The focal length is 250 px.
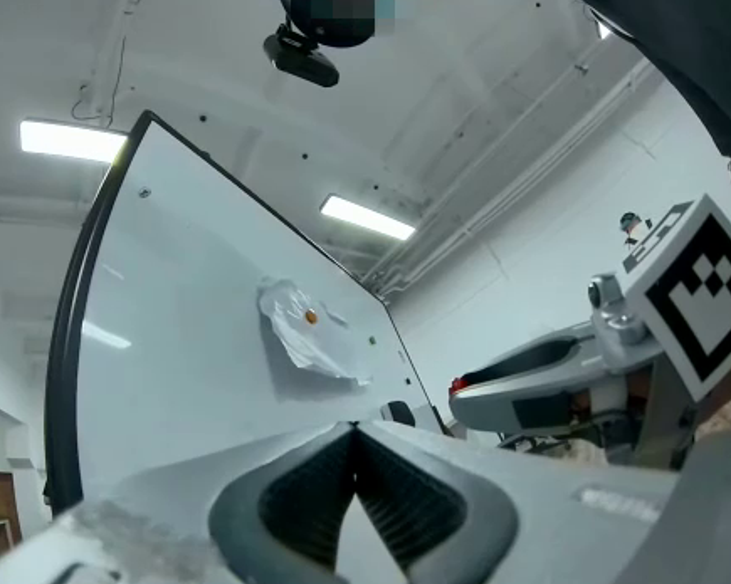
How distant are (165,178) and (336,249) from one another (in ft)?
11.438

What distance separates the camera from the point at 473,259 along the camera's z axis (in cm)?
356.8

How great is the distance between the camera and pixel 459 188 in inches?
126.94

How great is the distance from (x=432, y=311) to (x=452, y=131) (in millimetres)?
2553

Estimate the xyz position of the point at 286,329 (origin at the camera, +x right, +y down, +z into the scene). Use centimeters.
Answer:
(-11.5, 5.6, 35.6)

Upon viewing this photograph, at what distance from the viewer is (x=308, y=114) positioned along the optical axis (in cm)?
205.9

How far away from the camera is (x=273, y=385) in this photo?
287 millimetres

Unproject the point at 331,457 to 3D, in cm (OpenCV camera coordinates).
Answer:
(-1.2, 6.2, 8.4)

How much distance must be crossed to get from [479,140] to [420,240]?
1.666 m

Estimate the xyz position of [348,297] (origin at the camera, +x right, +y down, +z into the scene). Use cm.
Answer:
(-5.3, 1.9, 79.6)

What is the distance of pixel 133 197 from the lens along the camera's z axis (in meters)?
0.210

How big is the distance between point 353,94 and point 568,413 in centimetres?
277.2

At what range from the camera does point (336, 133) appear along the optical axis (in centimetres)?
233.3

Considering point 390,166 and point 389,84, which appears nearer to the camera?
point 389,84

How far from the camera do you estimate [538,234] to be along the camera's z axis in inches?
117.14

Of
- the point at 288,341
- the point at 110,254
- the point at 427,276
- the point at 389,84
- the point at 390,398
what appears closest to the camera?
the point at 110,254

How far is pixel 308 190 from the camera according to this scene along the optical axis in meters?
2.774

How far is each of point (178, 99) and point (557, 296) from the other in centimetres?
437.9

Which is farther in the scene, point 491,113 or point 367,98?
point 491,113

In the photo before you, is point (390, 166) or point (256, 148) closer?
point (256, 148)

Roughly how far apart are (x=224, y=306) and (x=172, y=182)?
0.203 meters

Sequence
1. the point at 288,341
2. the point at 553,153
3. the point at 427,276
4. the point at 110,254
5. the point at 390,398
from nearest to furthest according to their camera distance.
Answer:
1. the point at 110,254
2. the point at 288,341
3. the point at 390,398
4. the point at 553,153
5. the point at 427,276

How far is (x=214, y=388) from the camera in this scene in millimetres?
208
